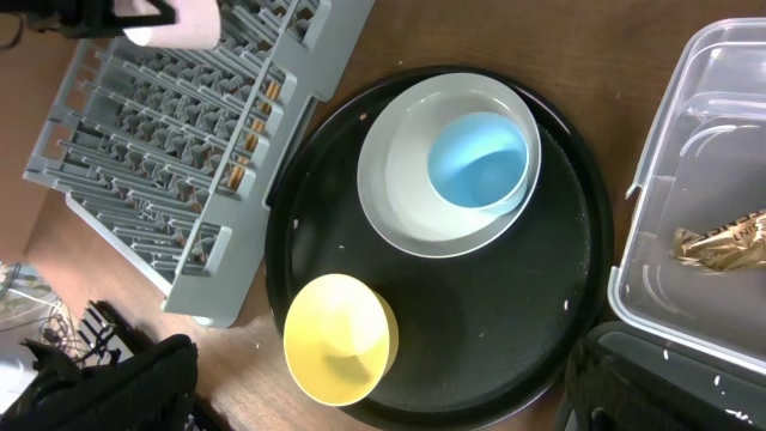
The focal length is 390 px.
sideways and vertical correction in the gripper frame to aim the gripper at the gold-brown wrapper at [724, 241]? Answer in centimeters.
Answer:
right by 24 centimeters and down by 6 centimeters
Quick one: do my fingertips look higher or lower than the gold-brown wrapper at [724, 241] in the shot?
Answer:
lower
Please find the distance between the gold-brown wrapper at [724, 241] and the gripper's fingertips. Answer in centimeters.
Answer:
29 centimeters
